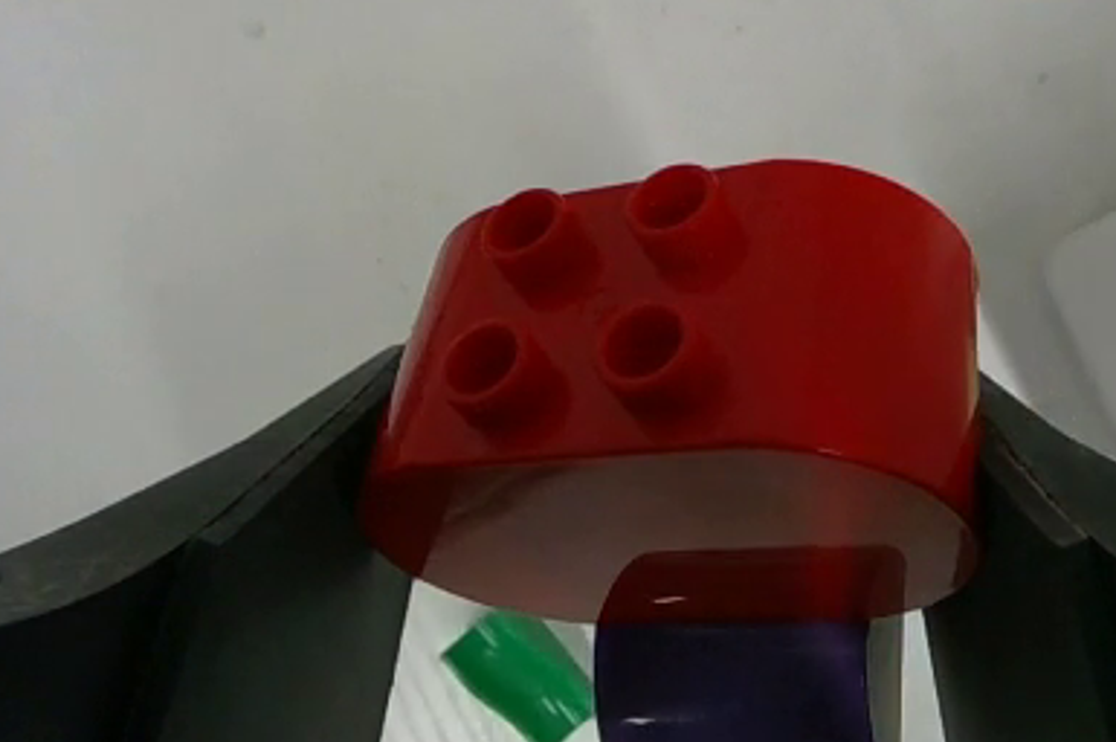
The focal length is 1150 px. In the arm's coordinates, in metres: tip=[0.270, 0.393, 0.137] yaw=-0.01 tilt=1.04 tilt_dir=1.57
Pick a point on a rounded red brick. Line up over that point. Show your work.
Rounded red brick: pixel (673, 357)
Spot straight below the gripper: (666, 367)
Offset right in the image ≈ 0.005 m
Offset up in the image ≈ -0.001 m
Image right, in the arm's axes = (cos(yaw), sin(yaw)) = (cos(-0.01), sin(-0.01)) = (1.000, -0.010)
Image up, in the arm's axes = (-sin(yaw), cos(yaw)) = (0.010, 1.000)
Move = offset right × image right + offset up × image up = 0.005 × (1.000, -0.010) + (-0.001) × (0.010, 1.000) = (0.005, -0.001) m
Target = tip + move = (0.270, 0.393) + (0.005, -0.001) = (0.275, 0.392) m
Length of the move = √(0.005² + (-0.001)²) = 0.005 m
Lined up before the move (within 0.02 m)? 0.005 < 0.02, so yes
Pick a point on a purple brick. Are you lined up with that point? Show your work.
Purple brick: pixel (746, 679)
Spot straight below the gripper: (666, 367)
Offset right in the image ≈ 0.010 m
Offset up in the image ≈ -0.033 m
Image right, in the arm's axes = (cos(yaw), sin(yaw)) = (cos(-0.01), sin(-0.01)) = (1.000, -0.010)
Image up, in the arm's axes = (-sin(yaw), cos(yaw)) = (0.010, 1.000)
Move = offset right × image right + offset up × image up = 0.010 × (1.000, -0.010) + (-0.033) × (0.010, 1.000) = (0.010, -0.033) m
Target = tip + move = (0.270, 0.393) + (0.010, -0.033) = (0.280, 0.360) m
Length of the move = √(0.010² + (-0.033)²) = 0.034 m
Lined up (within 0.02 m)? 0.034 ≥ 0.02, so no
